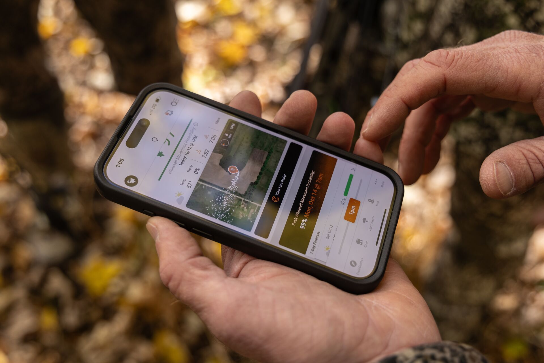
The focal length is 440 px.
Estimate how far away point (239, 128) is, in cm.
23.6
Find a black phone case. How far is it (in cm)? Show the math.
Position in the image: (240, 238)
Opposite edges: (102, 153), (388, 251)
Size in the image = sqrt((388 - 102)^2 + (251 - 153)^2) = 302 px
Physical size ≈ 14.3 cm
Distance from the camera = focal length * physical size / size in the image = 440 * 14.3 / 302 = 20.8 cm
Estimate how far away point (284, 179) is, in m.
0.227
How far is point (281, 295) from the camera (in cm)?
18.6
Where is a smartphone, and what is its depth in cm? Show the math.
Position in the image: (253, 185)
Opposite edges: (114, 135), (392, 238)
Size in the image = sqrt((392 - 114)^2 + (238 - 135)^2) = 296 px
Physical size ≈ 15.0 cm
Distance from the camera = focal length * physical size / size in the image = 440 * 15.0 / 296 = 22.3 cm
